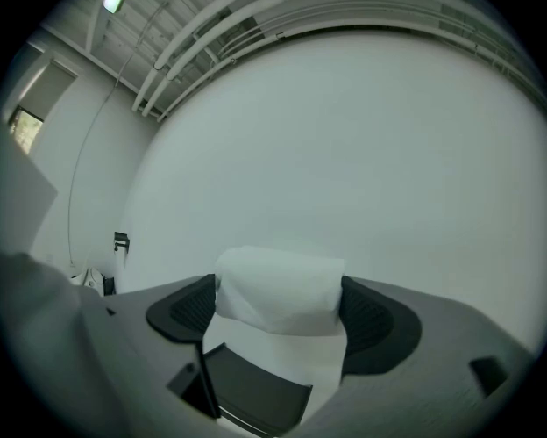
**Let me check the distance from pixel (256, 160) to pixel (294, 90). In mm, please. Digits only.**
256

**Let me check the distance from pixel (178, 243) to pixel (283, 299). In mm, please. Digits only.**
349

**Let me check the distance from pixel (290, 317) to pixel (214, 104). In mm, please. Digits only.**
826

